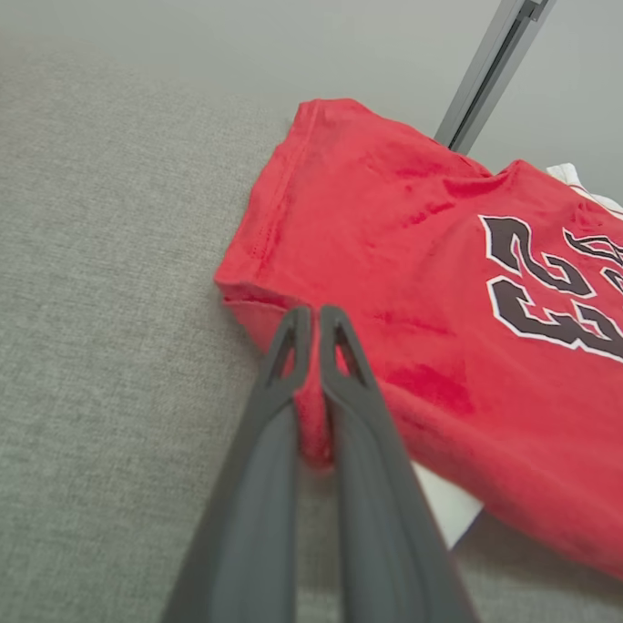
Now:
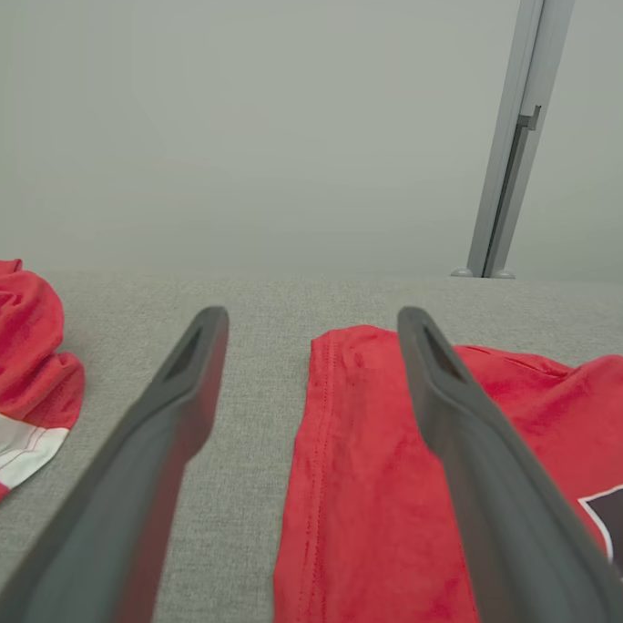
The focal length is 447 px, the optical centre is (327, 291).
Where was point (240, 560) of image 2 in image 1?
[131, 309]
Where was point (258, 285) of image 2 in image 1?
[205, 85]
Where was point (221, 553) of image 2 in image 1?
[110, 298]
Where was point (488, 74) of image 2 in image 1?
out of view
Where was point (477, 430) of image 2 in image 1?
on the gripper
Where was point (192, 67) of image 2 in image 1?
out of view
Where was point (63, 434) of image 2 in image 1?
out of view
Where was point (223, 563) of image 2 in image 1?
[110, 307]
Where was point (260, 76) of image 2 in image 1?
out of view
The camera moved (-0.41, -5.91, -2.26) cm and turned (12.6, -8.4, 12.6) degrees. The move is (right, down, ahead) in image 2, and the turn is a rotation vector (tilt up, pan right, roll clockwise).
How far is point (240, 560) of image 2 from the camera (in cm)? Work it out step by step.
Same point in image 1: (131, 309)
Lens distortion: small
Without the rotation = (131, 309) rotated by (-12.6, 8.4, -12.6) degrees = (217, 441)
Disparity in y = 441 - 560 = -119 px
Pixels from centre = 441 - 291 = 150 px
Depth = (focal length * move down - pixels from centre * move ahead) / disparity = (447 * (-5.91) - 150 * (-2.26)) / (-119) = (-2641.77 - (-339)) / (-119) = -2302.77 / (-119) = 19.4 cm
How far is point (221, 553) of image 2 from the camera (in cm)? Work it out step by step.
Same point in image 1: (110, 298)
Lens distortion: small
Without the rotation = (110, 298) rotated by (-12.6, 8.4, -12.6) degrees = (196, 434)
Disparity in y = 434 - 553 = -119 px
Pixels from centre = 434 - 291 = 143 px
Depth = (focal length * move down - pixels from centre * move ahead) / disparity = (447 * (-5.91) - 143 * (-2.26)) / (-119) = (-2641.77 - (-323.18)) / (-119) = -2318.59 / (-119) = 19.5 cm
